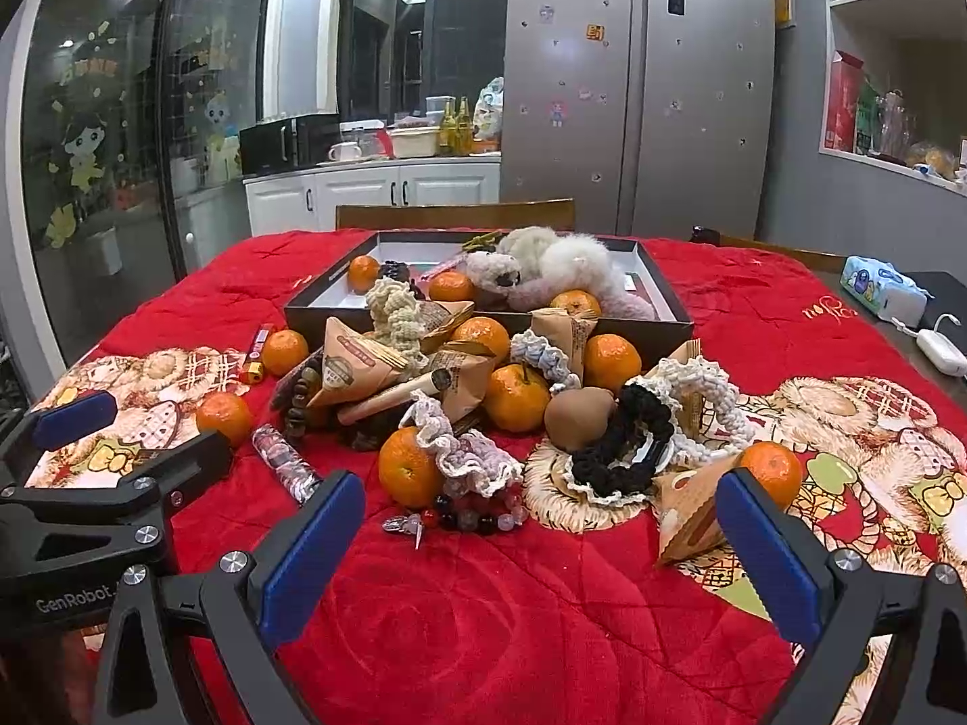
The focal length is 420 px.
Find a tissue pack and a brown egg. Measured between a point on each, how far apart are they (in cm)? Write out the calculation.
Tissue pack: pixel (879, 287), depth ≈ 44.4 cm
Brown egg: pixel (578, 416), depth ≈ 21.9 cm
Gap in the image plane ≈ 48.1 cm
Depth gap = 44.4 - 21.9 = 22.5 cm
Distance = √(gap in the image plane² + depth gap²) = √(48.1² + 22.5²) = 53.1 cm
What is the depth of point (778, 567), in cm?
7.0
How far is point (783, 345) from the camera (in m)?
0.342
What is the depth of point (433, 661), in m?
0.119
